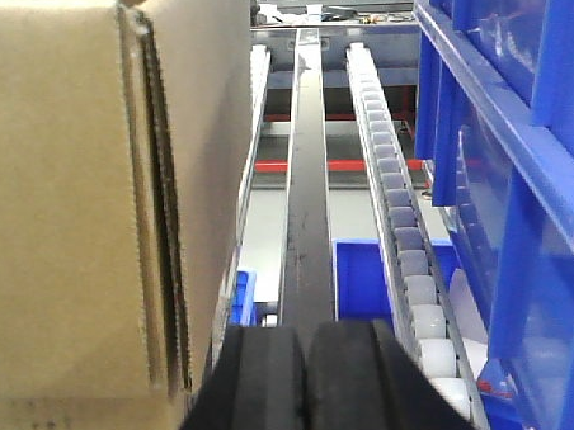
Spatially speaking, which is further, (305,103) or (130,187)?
(305,103)

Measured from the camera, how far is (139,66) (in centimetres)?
16.4

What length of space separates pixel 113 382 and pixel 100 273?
4.2 cm

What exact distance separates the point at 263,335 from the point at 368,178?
0.545 metres

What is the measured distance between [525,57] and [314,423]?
28.6 centimetres

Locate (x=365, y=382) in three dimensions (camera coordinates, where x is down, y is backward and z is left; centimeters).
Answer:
(2.4, -9.0, -1.1)

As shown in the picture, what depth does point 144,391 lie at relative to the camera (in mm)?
203

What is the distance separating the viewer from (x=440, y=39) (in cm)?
43.1

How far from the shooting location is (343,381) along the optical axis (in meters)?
0.090

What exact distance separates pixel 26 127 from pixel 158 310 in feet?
0.224

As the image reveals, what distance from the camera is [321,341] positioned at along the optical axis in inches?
3.95

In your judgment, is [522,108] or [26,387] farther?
[522,108]

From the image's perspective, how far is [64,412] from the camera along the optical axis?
216 mm

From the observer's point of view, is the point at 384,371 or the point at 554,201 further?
the point at 554,201

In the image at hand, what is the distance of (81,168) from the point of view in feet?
0.542

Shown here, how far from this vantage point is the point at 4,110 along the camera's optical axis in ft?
0.523

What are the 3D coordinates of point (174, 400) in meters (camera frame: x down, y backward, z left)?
(0.065, -0.222, 0.039)

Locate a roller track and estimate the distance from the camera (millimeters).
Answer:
[400, 203], 580 millimeters
